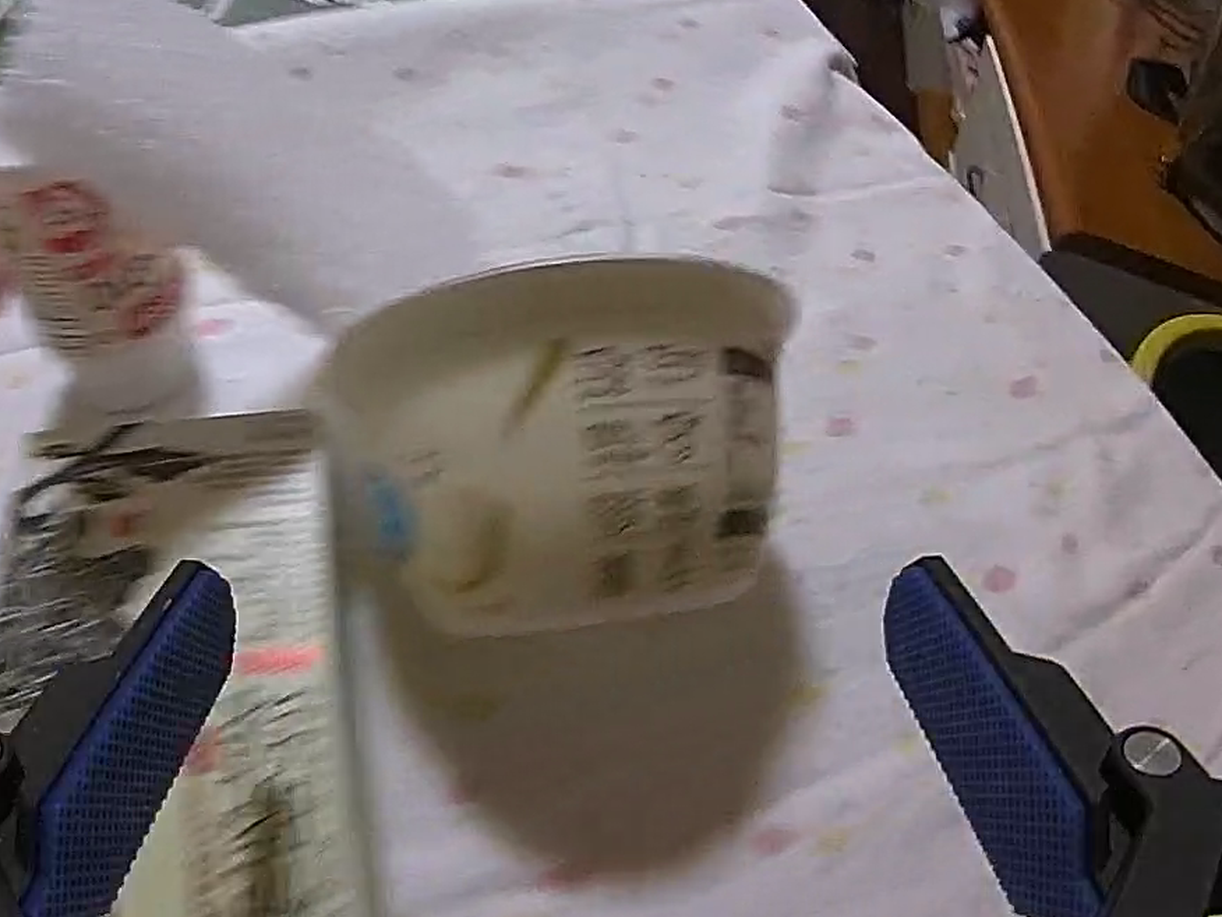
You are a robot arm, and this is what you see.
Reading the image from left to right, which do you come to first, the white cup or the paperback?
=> The white cup
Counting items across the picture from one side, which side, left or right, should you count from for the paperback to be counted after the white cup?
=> Left
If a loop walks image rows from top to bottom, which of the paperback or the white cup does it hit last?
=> The paperback
